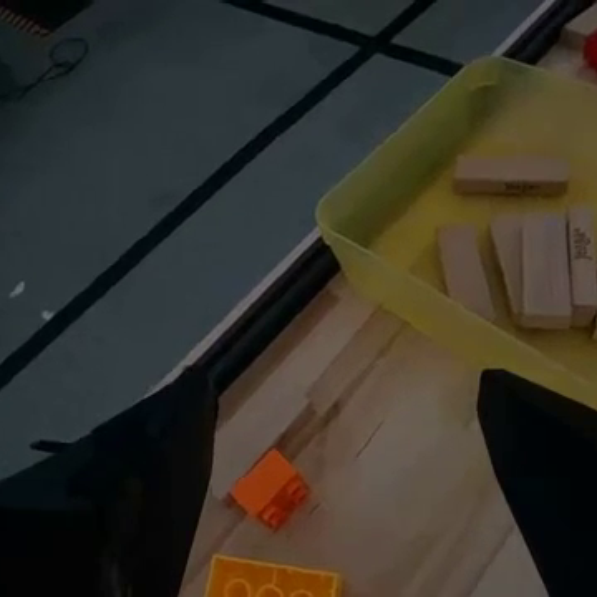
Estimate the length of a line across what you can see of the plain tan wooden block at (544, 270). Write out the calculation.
Physical span ≈ 2.5 cm
Edge pixels: (523, 270), (567, 270)
Span in pixels = 567 - 523 = 44 px
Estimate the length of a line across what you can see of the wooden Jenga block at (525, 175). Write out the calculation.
Physical span ≈ 7.5 cm
Edge pixels: (455, 175), (567, 175)
Span in pixels = 567 - 455 = 112 px
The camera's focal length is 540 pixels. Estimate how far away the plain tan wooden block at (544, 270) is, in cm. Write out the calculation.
Distance from the camera = focal length * physical span / span in pixels = 540 * 2.5 / 44 = 30.7 cm
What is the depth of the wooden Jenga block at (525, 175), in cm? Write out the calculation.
Distance from the camera = focal length * physical span / span in pixels = 540 * 7.5 / 112 = 36.2 cm
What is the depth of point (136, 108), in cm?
210.5
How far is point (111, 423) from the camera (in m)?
0.08
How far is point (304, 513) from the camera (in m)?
0.29
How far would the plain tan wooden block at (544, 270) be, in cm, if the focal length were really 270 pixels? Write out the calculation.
Distance from the camera = focal length * physical span / span in pixels = 270 * 2.5 / 44 = 15.3 cm
